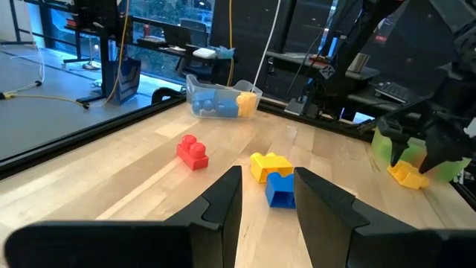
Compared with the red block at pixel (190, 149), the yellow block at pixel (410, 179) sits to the right in the photo.
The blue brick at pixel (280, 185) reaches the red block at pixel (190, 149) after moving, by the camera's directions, 14.7 centimeters to the left, 5.3 centimeters up and 5.3 centimeters forward.
